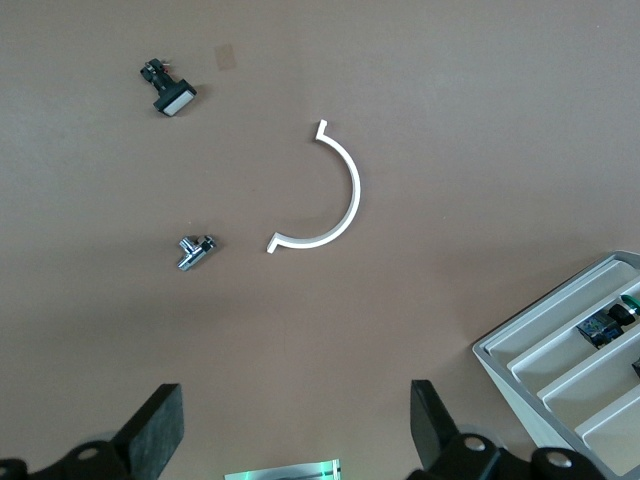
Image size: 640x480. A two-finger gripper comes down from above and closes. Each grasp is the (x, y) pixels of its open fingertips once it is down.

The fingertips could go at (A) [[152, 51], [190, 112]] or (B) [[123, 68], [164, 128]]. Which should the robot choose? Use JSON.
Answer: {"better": "A", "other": "slips"}

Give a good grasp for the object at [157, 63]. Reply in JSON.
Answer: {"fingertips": [[146, 111], [198, 74]]}

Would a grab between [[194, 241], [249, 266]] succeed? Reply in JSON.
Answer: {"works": false, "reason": "finger_hits_object"}

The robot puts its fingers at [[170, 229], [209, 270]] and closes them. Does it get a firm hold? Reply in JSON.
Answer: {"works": true}

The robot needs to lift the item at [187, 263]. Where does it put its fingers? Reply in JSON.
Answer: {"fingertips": [[179, 232], [206, 262]]}

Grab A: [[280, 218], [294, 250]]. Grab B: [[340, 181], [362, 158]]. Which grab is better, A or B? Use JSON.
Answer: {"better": "B", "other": "off_balance"}

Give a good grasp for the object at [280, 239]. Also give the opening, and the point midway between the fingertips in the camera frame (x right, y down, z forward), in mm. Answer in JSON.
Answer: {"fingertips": [[339, 206], [361, 216]], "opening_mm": 34, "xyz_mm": [40, -47, 553]}

